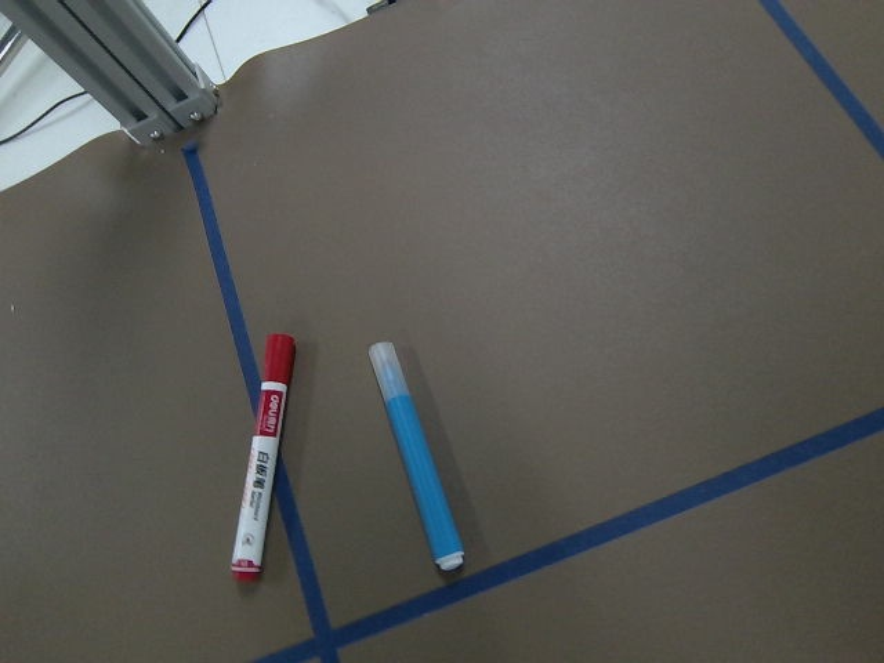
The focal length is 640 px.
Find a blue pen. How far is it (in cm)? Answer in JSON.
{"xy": [444, 537], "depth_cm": 33.6}
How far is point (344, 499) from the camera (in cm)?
36.6
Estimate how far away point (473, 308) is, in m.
0.39
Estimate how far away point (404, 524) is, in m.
0.35
